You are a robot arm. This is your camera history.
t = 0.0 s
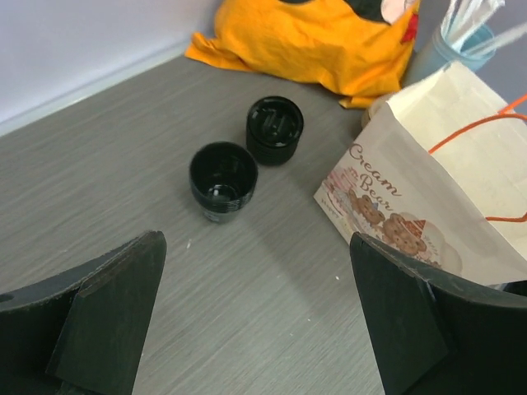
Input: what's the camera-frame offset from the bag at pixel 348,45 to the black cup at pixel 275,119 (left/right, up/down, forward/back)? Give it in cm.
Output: left 12.9, then down 13.9, then back 3.9
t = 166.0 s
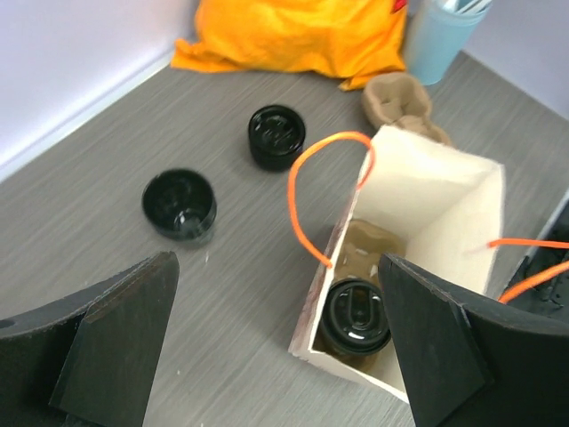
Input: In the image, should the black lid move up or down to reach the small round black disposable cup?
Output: up
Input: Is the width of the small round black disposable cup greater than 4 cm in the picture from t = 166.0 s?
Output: yes
